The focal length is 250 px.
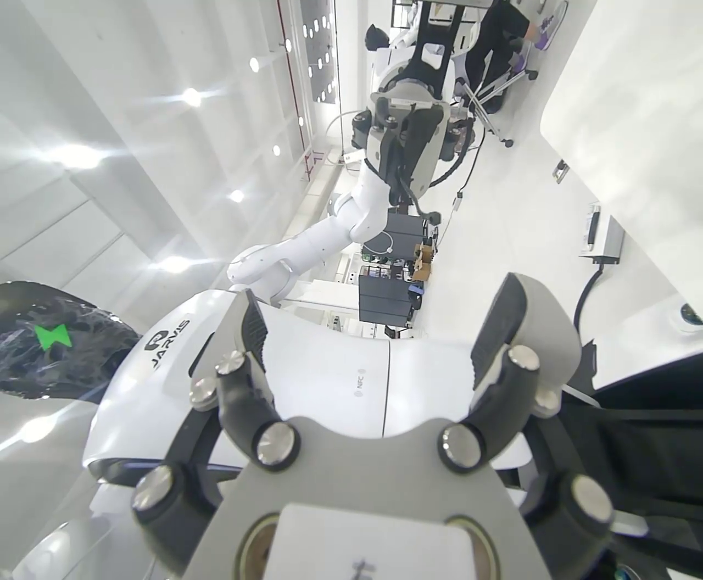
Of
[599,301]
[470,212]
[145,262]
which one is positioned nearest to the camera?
[599,301]

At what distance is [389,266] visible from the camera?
4849mm

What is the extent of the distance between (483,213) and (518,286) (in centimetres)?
287.9

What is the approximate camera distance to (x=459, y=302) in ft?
9.578

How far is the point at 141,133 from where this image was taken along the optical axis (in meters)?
3.316

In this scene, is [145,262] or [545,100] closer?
[545,100]

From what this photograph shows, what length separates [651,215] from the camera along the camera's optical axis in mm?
269

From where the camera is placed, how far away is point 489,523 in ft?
0.154

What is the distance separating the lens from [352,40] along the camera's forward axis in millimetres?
5495

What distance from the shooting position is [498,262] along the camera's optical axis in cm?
211.5

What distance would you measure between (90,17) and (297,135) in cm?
407.4

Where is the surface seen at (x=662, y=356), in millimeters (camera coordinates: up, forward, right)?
(-176, 503, 597)

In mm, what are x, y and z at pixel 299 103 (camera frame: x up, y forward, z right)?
(4380, 6383, -1907)

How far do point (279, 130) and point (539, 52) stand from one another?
5.365 meters

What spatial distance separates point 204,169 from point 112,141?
1.212m

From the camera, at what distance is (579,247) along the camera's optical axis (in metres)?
1.250

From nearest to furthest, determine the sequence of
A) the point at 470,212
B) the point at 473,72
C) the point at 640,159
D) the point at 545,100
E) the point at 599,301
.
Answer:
1. the point at 640,159
2. the point at 599,301
3. the point at 545,100
4. the point at 473,72
5. the point at 470,212

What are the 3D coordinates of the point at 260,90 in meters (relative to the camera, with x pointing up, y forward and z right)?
(3.741, 5.081, -2.335)

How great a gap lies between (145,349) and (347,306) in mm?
5274

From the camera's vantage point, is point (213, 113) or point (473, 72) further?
point (213, 113)

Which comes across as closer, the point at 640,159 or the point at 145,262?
the point at 640,159

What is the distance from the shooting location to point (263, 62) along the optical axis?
16.467ft

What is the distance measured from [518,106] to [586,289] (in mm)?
1903
